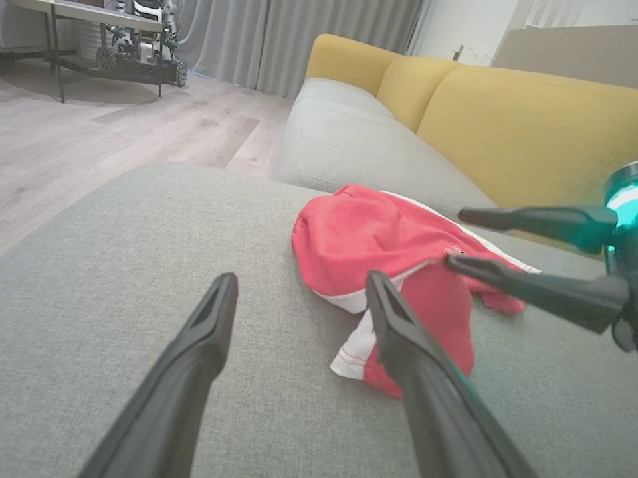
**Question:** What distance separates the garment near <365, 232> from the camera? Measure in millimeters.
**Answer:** about 286 millimeters

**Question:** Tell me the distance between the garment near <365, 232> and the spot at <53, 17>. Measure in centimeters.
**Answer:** about 210.0 centimeters

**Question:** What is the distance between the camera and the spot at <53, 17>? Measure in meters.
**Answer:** about 1.487 meters

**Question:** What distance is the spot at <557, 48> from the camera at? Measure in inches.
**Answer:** about 52.0 inches

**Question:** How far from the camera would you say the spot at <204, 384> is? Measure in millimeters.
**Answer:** about 72 millimeters

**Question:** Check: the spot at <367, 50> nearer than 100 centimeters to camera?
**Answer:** no

